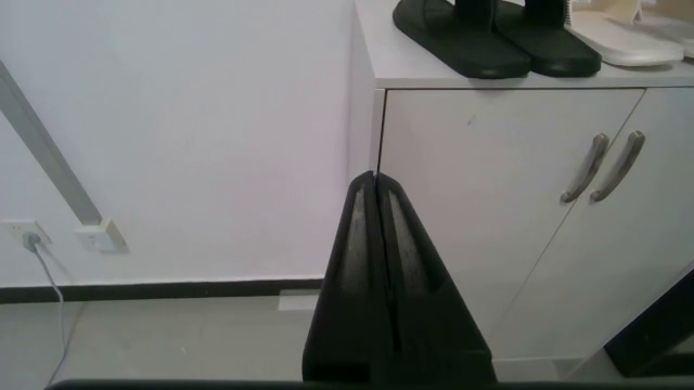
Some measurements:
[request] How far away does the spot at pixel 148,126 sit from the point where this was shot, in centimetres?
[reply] Looks like 54.7 cm.
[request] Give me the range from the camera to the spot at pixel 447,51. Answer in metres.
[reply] The camera is 0.275 m from the spot at pixel 447,51.
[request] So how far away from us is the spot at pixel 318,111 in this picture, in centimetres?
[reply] Depth: 54.2 cm.
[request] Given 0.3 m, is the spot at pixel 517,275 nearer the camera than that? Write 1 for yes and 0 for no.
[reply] 0
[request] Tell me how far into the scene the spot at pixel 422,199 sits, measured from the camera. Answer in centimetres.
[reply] It's 34.7 cm away.
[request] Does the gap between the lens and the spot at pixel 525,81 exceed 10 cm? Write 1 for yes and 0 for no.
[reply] 1
